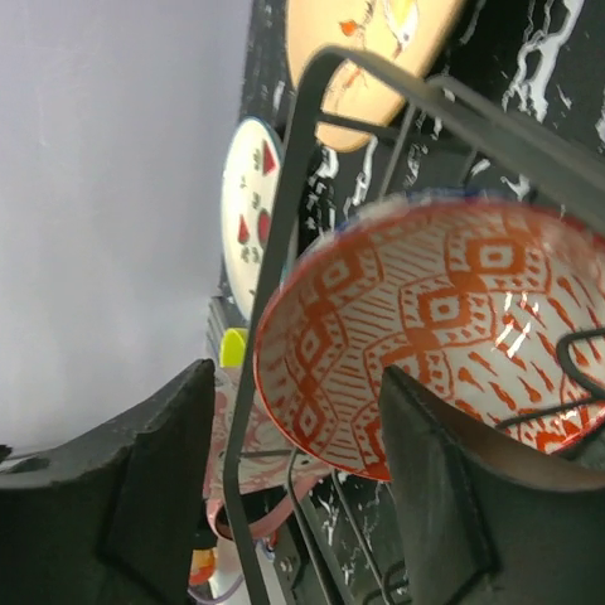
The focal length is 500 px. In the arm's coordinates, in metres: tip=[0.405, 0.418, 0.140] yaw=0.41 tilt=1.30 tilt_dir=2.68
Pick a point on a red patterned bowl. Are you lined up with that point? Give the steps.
Red patterned bowl: pixel (458, 295)
Spot straight below the gripper: (524, 352)
Offset right in the image ≈ -0.013 m
Offset up in the image ≈ 0.022 m
Image right, in the arm's axes = (cos(yaw), sin(yaw)) = (cos(0.41), sin(0.41)) = (0.917, 0.399)
Image up, in the arm's axes = (-sin(yaw), cos(yaw)) = (-0.399, 0.917)
Move = offset right · image right + offset up · image up = -0.013 · (0.917, 0.399) + 0.022 · (-0.399, 0.917) = (-0.021, 0.015) m
New position = tip + move = (0.405, 0.418) + (-0.021, 0.015) = (0.384, 0.433) m
Distance to move = √((-0.021)² + 0.015²) = 0.026 m
Lined up (within 0.02 m)? 0.026 ≥ 0.02, so no
